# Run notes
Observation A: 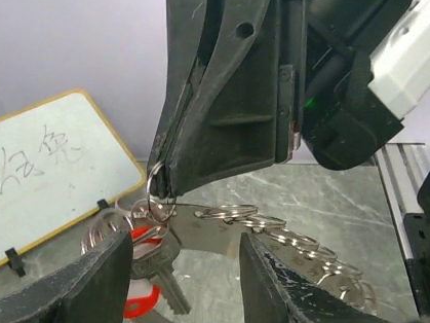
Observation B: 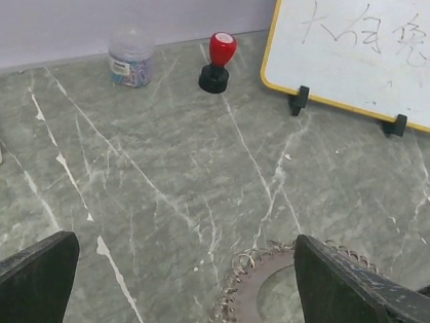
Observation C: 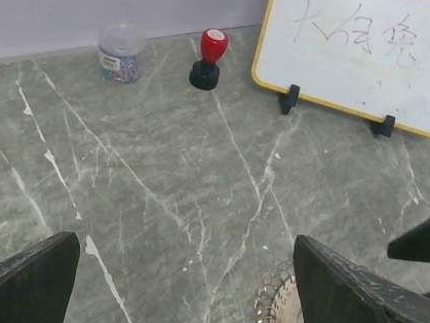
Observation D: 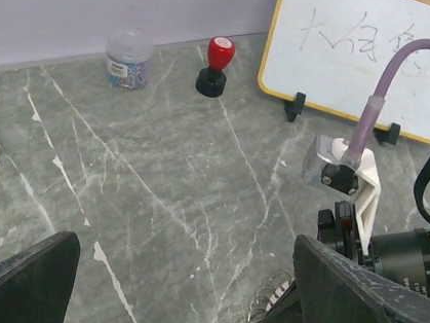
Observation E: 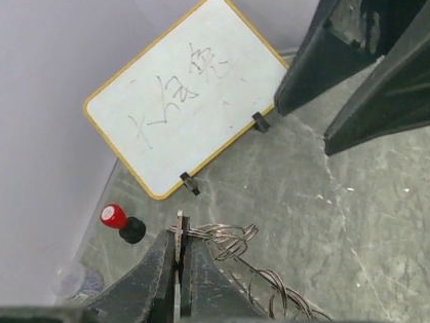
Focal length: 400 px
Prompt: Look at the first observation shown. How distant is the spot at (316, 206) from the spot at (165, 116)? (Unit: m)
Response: 0.496 metres

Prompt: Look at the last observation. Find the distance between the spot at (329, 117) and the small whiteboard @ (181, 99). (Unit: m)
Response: 0.232 metres

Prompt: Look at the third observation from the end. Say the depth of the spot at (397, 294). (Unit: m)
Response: 0.089 metres

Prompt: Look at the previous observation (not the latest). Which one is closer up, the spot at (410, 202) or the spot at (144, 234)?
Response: the spot at (144, 234)

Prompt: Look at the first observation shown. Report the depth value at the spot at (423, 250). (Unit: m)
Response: 0.510 metres

